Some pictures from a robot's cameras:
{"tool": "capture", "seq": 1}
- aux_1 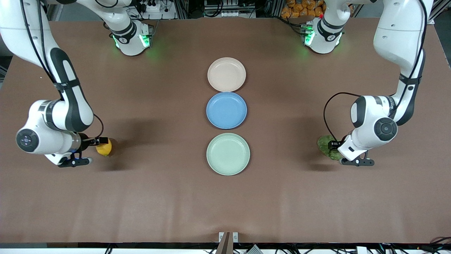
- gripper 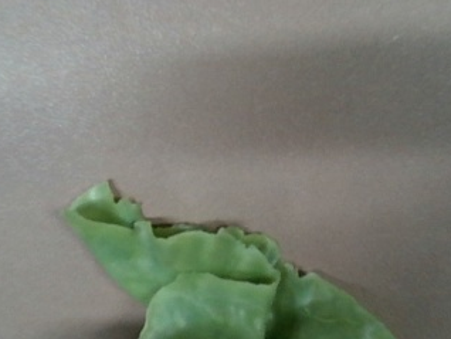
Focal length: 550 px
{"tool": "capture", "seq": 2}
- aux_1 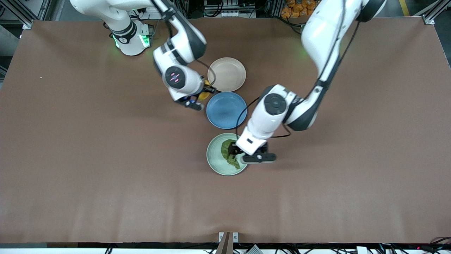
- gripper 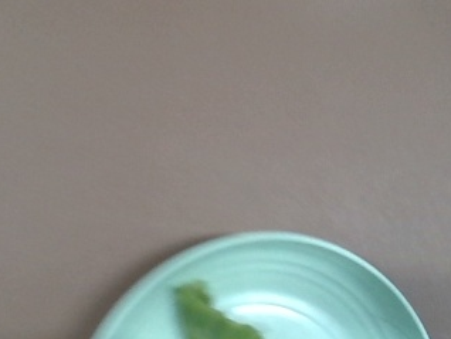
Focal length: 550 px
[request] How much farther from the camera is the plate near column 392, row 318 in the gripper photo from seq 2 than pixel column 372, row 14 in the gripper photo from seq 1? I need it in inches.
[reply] 5.5
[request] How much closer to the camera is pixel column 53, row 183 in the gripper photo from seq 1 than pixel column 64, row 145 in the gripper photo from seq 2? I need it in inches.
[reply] 4.2
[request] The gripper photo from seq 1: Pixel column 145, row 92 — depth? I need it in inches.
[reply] 6.4
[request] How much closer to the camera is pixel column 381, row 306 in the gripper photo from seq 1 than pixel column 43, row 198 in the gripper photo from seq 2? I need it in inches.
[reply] 3.8
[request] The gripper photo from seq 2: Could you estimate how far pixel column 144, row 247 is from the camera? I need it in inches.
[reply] 10.9
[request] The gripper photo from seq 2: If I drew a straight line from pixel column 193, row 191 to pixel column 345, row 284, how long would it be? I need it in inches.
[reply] 3.8
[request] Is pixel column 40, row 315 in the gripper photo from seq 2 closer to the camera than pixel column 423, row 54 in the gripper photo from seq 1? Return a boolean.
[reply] false
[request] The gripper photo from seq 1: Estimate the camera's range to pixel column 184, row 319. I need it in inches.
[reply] 6.3
